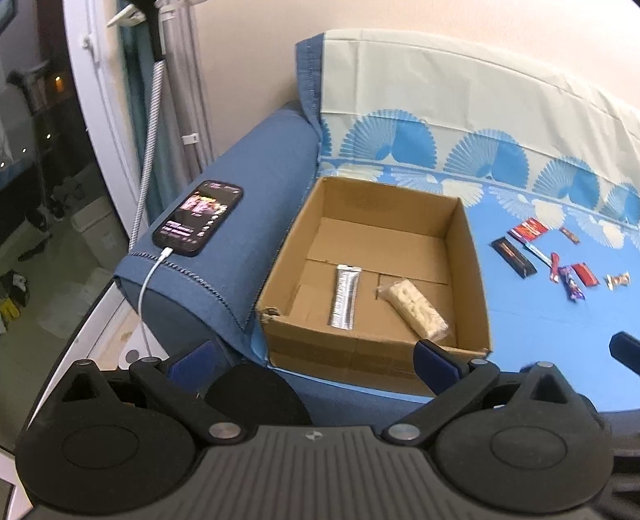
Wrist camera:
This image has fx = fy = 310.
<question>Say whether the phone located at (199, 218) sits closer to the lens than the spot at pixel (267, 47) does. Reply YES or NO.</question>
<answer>YES</answer>
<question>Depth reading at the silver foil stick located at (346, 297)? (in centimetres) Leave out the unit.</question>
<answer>47.6</answer>
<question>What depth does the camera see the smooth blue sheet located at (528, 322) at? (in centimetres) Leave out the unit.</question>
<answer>47.2</answer>
